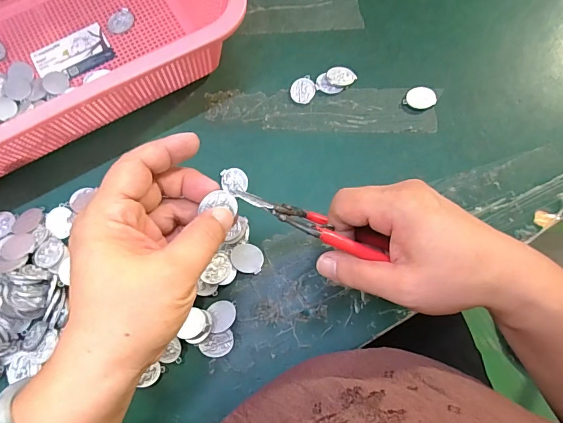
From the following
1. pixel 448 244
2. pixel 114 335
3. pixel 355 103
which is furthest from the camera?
pixel 355 103

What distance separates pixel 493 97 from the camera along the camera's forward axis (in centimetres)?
34.4

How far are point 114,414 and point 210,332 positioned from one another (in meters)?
0.097

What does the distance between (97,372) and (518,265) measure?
218 mm

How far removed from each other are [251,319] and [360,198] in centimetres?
12.8

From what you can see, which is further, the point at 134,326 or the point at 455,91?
the point at 455,91

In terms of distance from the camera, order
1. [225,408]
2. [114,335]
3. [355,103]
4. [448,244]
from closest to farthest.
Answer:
[114,335], [448,244], [225,408], [355,103]

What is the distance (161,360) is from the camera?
0.932 ft

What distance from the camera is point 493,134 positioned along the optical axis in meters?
0.333

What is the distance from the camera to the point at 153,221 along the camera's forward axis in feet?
0.750

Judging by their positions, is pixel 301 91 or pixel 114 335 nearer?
pixel 114 335

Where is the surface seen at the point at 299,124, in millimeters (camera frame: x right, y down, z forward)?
(15, -76, 341)

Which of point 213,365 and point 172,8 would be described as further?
point 172,8

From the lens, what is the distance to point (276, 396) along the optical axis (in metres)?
0.248

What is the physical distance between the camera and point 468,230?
0.215 meters

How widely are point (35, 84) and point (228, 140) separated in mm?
181

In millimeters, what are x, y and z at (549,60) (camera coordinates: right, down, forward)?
(239, -134, 351)

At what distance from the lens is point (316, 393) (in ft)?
0.744

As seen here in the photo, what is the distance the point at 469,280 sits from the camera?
208 mm

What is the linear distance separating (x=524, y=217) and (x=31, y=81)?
17.11 inches

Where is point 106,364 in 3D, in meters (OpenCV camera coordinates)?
(-0.080, 0.070, 0.181)

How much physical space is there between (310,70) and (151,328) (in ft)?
0.864

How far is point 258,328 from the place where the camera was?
29.1cm
